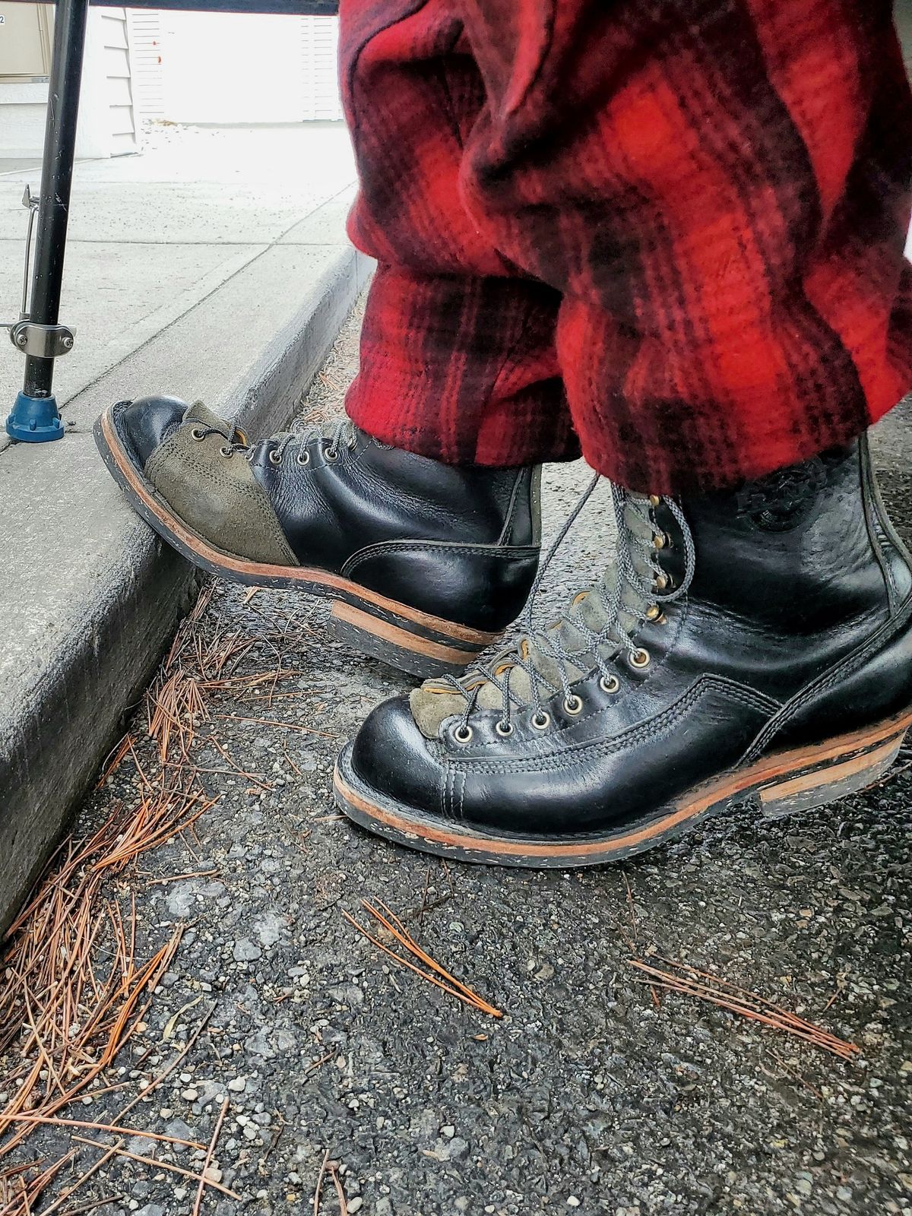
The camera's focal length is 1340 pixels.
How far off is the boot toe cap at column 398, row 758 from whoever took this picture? 655 mm.
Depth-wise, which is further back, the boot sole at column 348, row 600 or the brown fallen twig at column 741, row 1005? The boot sole.
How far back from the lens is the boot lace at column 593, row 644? 653 mm.
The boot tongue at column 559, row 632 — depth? 671 mm.
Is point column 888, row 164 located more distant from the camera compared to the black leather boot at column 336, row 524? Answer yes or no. No.
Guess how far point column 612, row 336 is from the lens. 556 mm.
